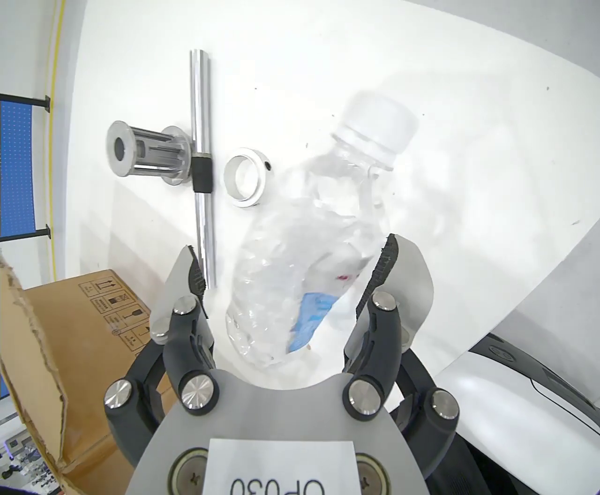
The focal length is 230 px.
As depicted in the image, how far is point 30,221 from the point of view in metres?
2.356

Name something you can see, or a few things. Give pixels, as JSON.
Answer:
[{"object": "crumpled clear white-capped plastic bottle", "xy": [323, 212]}, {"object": "white table", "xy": [468, 163]}]
